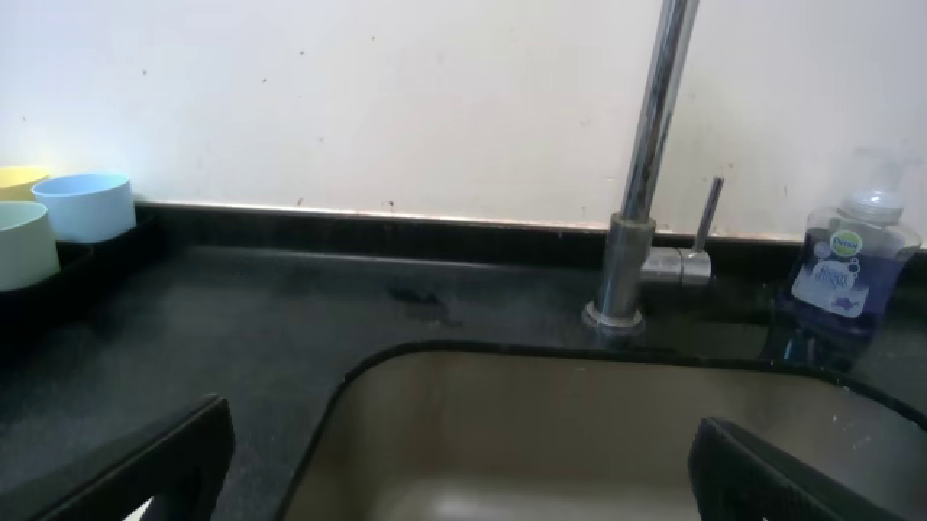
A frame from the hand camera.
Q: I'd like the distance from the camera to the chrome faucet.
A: I'd say 39.6 cm.
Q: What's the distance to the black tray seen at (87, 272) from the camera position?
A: Around 41.4 cm.
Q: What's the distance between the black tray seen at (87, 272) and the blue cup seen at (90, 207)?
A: Just about 6.3 cm.
